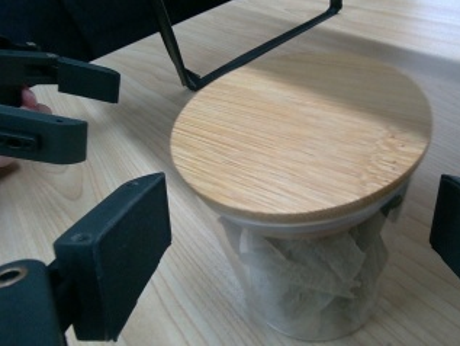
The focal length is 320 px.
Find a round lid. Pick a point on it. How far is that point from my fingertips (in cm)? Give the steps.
Where the fingertips would meet: at (296, 195), depth ≈ 11.2 cm
Round lid: at (301, 134), depth ≈ 7.7 cm
Ahead = object depth − fingertip depth = 7.7 − 11.2 = -3.5 cm
Right of the fingertips ≈ -0.2 cm
Down from the fingertips ≈ -1.7 cm
Straight-line distance = √(ahead² + right² + down²) = √((-3.5)² + (-0.2)² + (-1.7)²) = 3.9 cm
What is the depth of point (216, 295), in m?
0.14
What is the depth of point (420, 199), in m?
0.16
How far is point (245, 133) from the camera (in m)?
0.08
